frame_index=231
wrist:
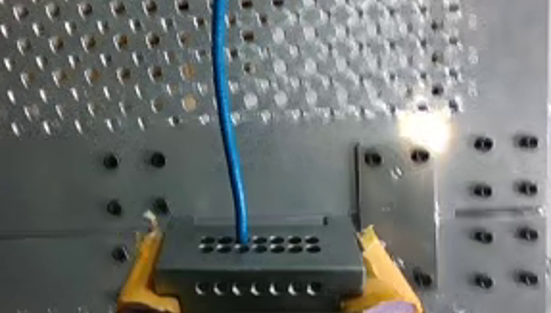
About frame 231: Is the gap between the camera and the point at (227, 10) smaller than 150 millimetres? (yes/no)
No.
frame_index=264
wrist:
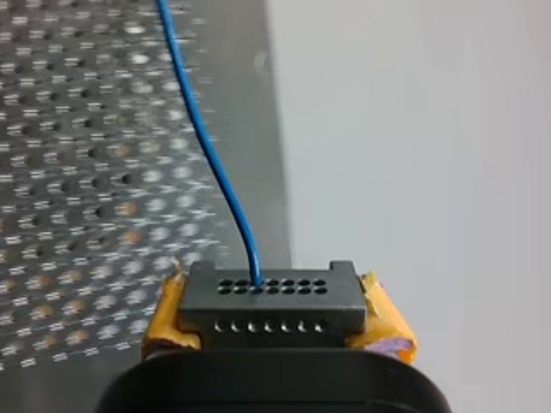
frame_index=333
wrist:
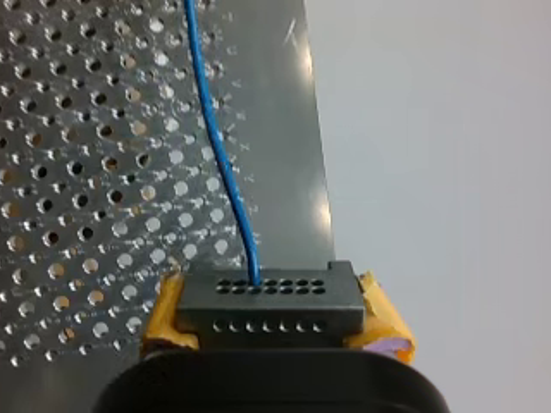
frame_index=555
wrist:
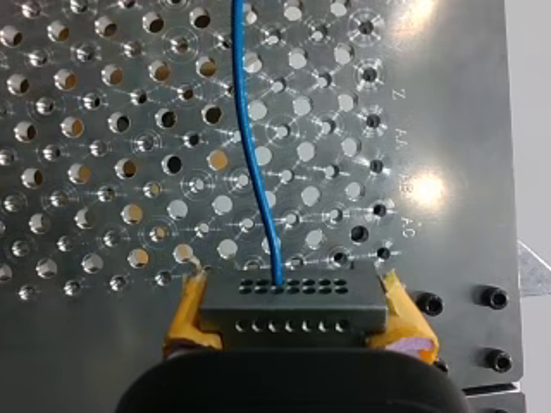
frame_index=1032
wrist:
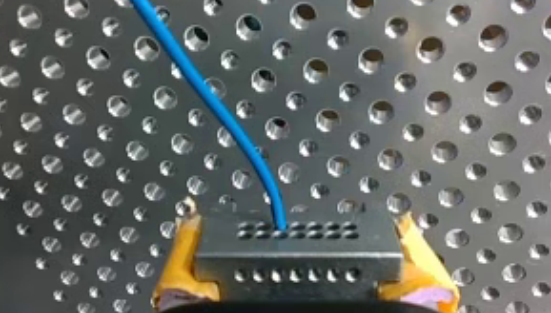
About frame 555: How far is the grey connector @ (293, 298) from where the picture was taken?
Estimated at 114 millimetres.
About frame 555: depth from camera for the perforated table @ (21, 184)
Around 228 millimetres.
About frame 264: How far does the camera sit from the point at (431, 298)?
The camera is 405 millimetres from the point at (431, 298).
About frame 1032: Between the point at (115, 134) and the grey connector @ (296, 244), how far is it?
Best guess: 140 millimetres.
